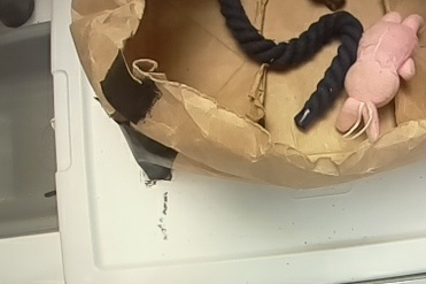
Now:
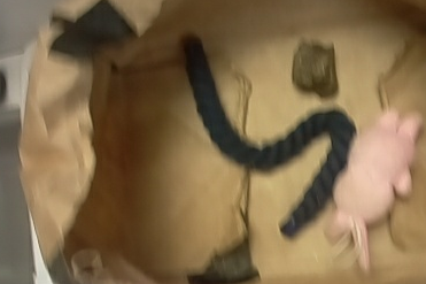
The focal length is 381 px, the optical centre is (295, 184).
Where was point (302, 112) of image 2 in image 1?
[314, 19]
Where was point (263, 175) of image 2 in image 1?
[278, 74]
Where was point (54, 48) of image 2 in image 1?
out of view
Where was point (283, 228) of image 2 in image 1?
[297, 121]
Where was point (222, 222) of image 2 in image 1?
[240, 114]
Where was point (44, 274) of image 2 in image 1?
[64, 171]
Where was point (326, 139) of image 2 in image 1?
[336, 42]
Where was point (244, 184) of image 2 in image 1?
[261, 80]
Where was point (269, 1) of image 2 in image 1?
out of view
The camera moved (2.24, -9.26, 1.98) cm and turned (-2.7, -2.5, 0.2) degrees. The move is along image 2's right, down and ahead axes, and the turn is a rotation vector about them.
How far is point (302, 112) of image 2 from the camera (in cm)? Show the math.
In image 1: (314, 19)
Lens distortion: small
Without the rotation = (314, 19) rotated by (2.7, 2.5, -0.2) degrees = (331, -3)
Disparity in y = -3 - 112 = -115 px
Pixels from centre = -3 - 184 = -187 px
Depth = (focal length · move down - pixels from centre · move ahead) / disparity = (381 · (-9.26) - (-187) · 1.98) / (-115) = (-3528.06 - (-370.26)) / (-115) = -3157.8 / (-115) = 27.5 cm
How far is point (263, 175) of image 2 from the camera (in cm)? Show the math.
In image 1: (278, 74)
Lens distortion: small
Without the rotation = (278, 74) rotated by (2.7, 2.5, -0.2) degrees = (294, 54)
Disparity in y = 54 - 175 = -121 px
Pixels from centre = 54 - 184 = -130 px
Depth = (focal length · move down - pixels from centre · move ahead) / disparity = (381 · (-9.26) - (-130) · 1.98) / (-121) = (-3528.06 - (-257.4)) / (-121) = -3270.66 / (-121) = 27.0 cm
